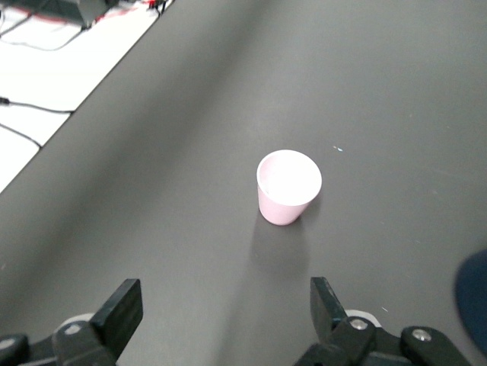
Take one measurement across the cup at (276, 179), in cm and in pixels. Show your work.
Actual span ≈ 7.4 cm
Opposite edges: (259, 164), (307, 205)
Span in the image = √((307 - 259)² + (205 - 164)²) = 63 px
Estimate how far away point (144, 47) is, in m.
0.576
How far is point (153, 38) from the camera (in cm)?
59.1
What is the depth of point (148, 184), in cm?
42.4
